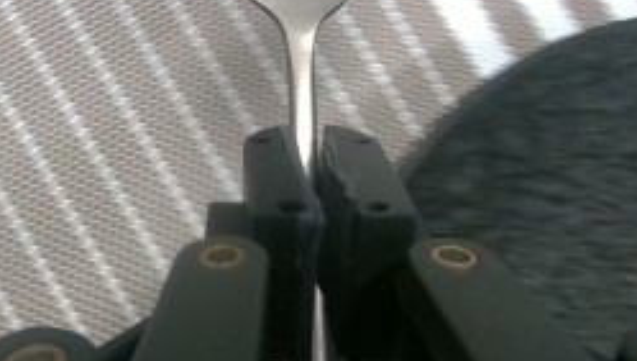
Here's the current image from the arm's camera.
Query: Which one is more in the foreground, point (454, 1) or the striped mat seen at (47, 113)?
Result: The striped mat seen at (47, 113).
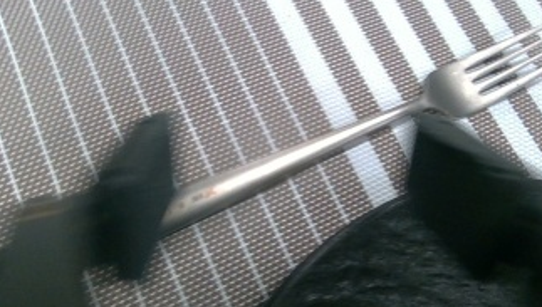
Query: Which one is more in the foreground, the silver fork seen at (307, 153) or point (150, 306)?
Result: Point (150, 306).
